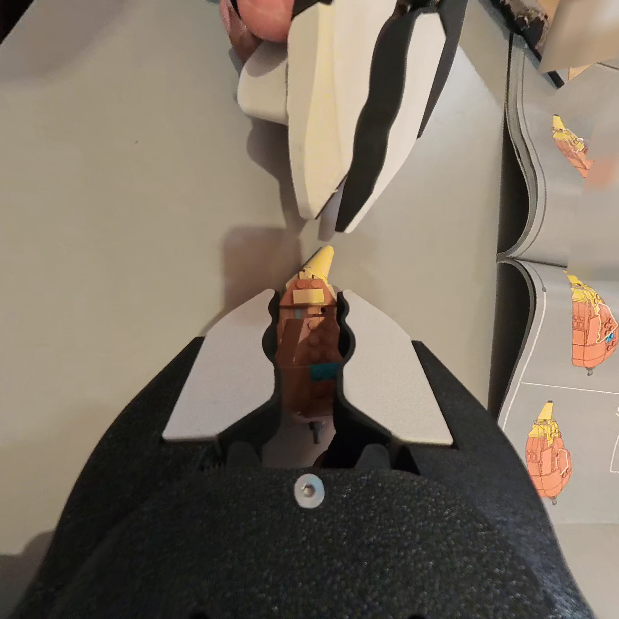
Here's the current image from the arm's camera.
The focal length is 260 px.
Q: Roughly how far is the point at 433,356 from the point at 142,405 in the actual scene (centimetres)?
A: 8.9cm
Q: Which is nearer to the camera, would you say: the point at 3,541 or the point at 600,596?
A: the point at 3,541
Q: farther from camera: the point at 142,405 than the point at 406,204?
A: no
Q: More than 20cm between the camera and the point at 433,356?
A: no
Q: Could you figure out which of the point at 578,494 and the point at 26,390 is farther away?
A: the point at 578,494
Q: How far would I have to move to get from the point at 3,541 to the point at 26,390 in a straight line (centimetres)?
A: 7.4cm
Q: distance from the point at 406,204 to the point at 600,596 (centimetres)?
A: 31.3cm
